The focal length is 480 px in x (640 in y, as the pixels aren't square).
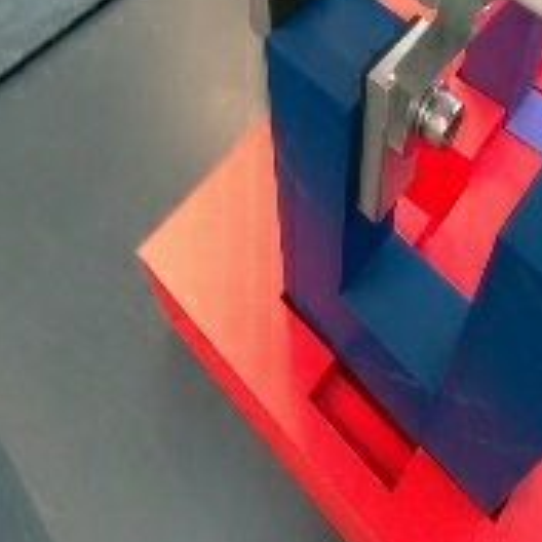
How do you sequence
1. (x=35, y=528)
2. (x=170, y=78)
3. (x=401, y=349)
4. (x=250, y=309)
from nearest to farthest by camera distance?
(x=401, y=349)
(x=250, y=309)
(x=35, y=528)
(x=170, y=78)

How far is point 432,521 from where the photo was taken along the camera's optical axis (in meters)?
0.163

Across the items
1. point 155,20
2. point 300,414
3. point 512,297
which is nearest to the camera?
point 512,297

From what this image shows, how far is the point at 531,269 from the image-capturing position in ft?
0.306

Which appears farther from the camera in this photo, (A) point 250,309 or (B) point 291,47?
(A) point 250,309

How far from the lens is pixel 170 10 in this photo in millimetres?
385

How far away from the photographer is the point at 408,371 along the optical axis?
156 mm

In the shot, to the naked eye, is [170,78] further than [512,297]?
Yes

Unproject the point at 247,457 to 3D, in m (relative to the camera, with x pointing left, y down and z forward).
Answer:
(0.011, 0.067, 0.235)

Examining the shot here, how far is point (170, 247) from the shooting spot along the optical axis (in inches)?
8.81

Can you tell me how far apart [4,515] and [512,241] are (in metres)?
0.244

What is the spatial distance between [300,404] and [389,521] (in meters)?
0.045

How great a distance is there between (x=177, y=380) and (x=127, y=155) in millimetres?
131

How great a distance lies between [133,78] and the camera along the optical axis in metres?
0.357

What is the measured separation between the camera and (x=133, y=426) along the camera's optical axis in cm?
24.9

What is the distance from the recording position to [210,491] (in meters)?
0.231

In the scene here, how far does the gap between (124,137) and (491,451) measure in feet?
0.906

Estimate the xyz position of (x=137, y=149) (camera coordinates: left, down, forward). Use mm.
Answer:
(89, -61, 327)

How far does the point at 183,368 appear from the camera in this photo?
25.8 centimetres

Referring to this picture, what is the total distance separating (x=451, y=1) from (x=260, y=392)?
0.127m

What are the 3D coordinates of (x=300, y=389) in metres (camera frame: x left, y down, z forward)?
(-0.012, 0.035, 0.189)

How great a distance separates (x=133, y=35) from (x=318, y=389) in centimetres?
28.1

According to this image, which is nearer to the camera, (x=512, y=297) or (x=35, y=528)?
(x=512, y=297)
